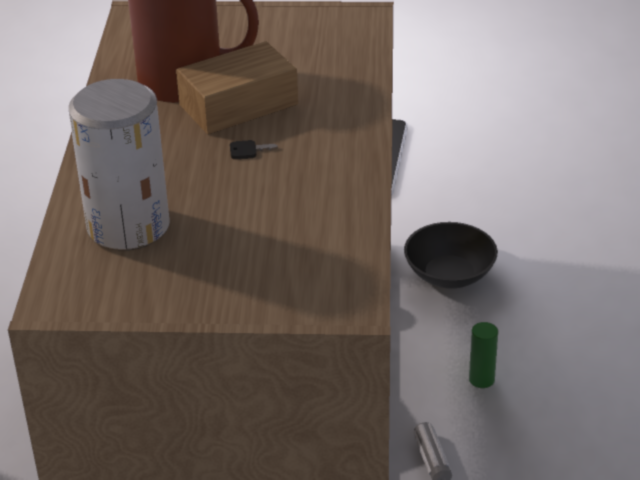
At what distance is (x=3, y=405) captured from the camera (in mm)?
1449

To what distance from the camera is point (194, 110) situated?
4.183 feet

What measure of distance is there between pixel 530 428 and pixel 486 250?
0.827 ft

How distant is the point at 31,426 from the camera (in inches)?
44.67

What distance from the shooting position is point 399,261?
161.4 centimetres

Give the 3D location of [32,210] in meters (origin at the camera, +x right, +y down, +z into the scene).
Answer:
(-0.336, -0.035, 1.702)

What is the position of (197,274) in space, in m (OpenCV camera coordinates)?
(-0.094, 0.027, 1.118)

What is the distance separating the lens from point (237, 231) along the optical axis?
3.804 feet

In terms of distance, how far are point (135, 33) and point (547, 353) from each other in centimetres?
53.7

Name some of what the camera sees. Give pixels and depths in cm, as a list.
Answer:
- key [248, 149]: 124.2 cm
- cylinder [483, 354]: 142.4 cm

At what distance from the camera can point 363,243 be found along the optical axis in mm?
1144

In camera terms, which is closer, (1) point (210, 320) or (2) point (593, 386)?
(1) point (210, 320)

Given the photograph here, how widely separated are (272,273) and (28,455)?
0.411 m

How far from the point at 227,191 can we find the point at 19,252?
514mm

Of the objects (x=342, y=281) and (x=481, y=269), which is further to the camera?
(x=481, y=269)

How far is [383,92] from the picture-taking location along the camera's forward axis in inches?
51.79

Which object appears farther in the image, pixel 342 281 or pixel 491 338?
pixel 491 338

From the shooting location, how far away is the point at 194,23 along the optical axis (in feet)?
4.154
